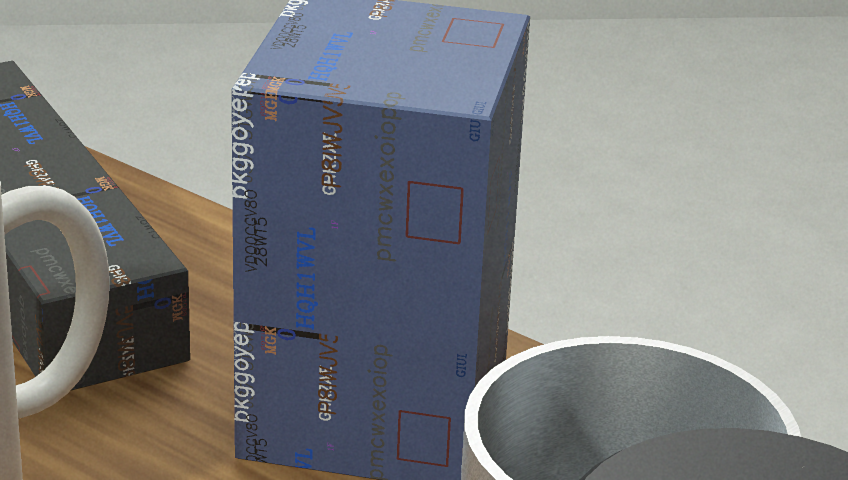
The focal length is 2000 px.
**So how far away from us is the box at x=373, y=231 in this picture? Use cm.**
56.7 centimeters

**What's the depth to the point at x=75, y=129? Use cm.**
263.9 centimeters

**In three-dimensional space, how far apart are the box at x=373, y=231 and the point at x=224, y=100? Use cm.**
218.9 centimeters

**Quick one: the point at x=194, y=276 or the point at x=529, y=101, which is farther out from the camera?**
the point at x=529, y=101

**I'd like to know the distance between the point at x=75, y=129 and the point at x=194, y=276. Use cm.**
197.3 centimeters

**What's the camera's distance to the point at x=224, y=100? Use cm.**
273.2 centimeters

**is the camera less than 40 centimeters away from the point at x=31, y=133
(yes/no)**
no

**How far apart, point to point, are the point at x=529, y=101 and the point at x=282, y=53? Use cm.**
220.6 centimeters

